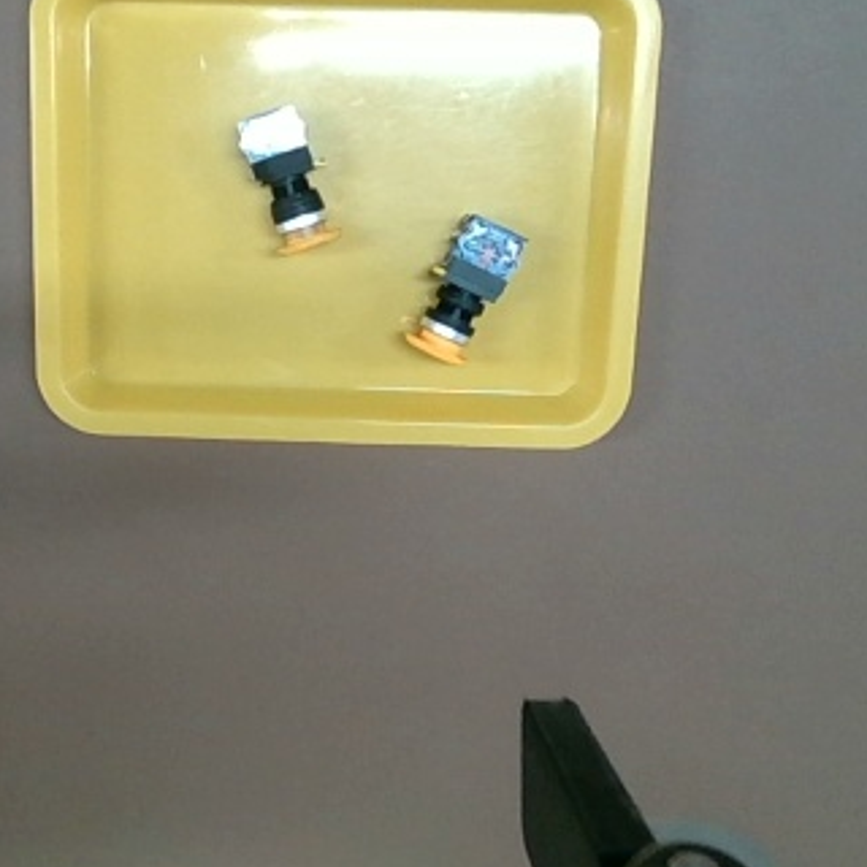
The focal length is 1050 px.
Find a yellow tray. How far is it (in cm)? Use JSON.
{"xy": [169, 228], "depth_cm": 59.8}
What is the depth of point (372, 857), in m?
0.66
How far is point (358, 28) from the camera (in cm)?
57.3
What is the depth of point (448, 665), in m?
0.64
